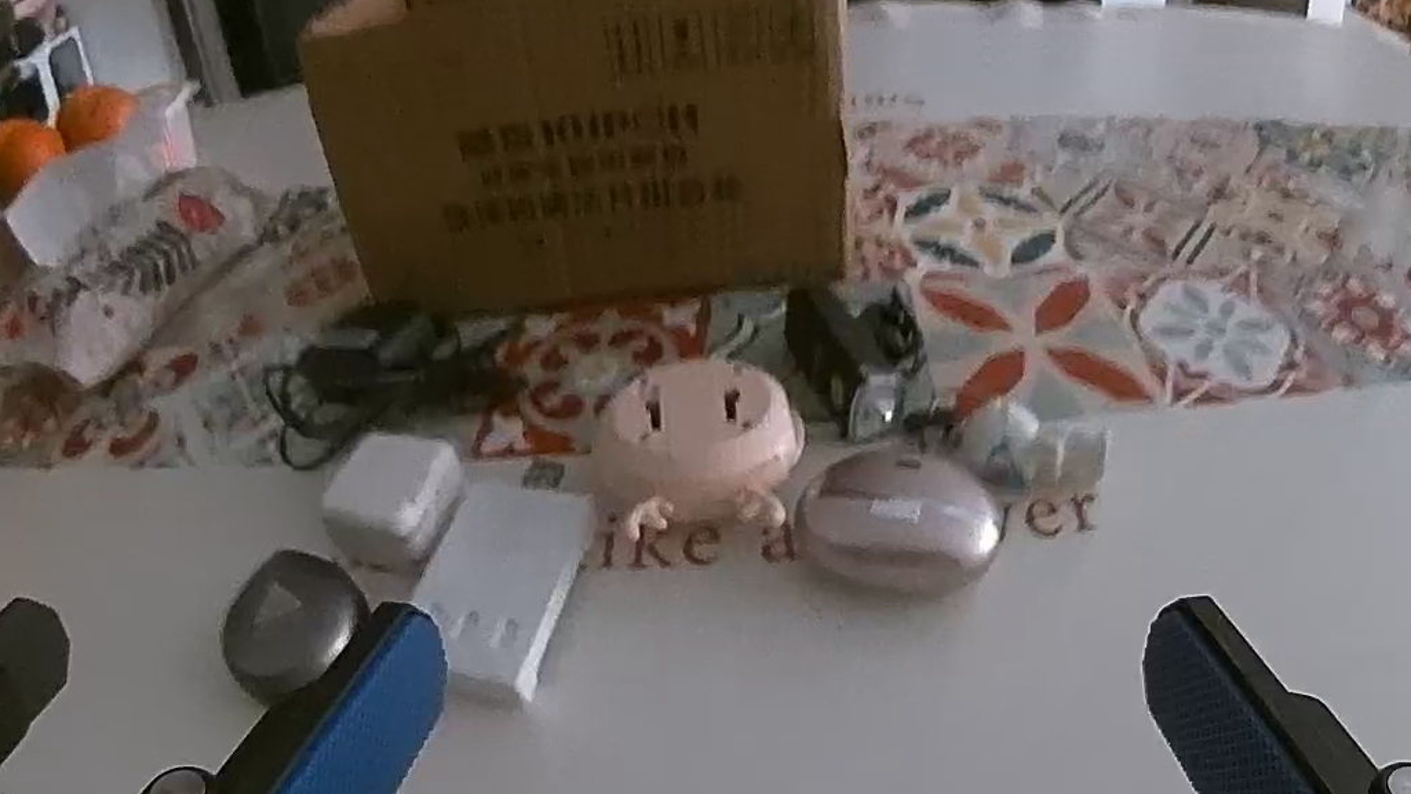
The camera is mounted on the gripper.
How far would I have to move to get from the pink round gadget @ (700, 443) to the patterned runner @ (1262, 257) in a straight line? approximately 31.7 cm
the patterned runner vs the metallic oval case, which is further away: the patterned runner
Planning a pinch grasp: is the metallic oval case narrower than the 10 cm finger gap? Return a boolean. true
